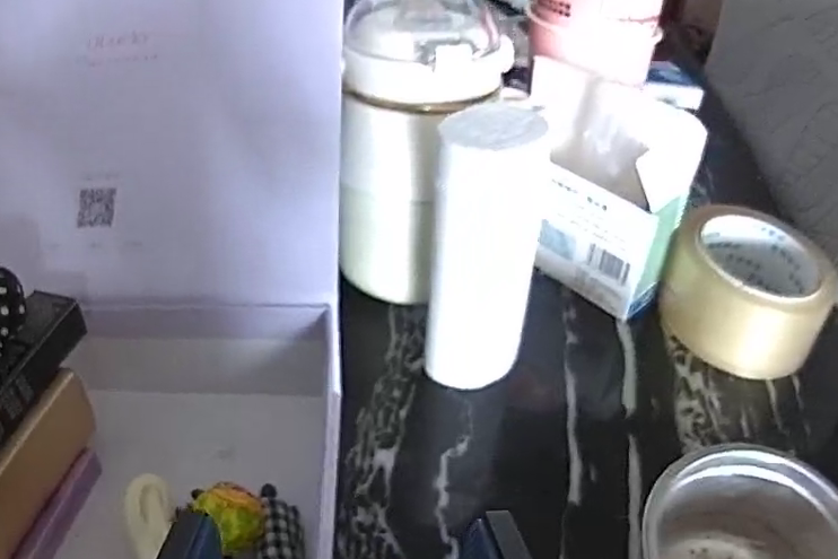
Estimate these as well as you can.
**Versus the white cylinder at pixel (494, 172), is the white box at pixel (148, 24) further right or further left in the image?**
Left.

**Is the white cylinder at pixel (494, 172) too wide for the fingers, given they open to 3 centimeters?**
Yes.

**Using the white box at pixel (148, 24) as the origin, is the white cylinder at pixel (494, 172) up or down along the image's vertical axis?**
Down.

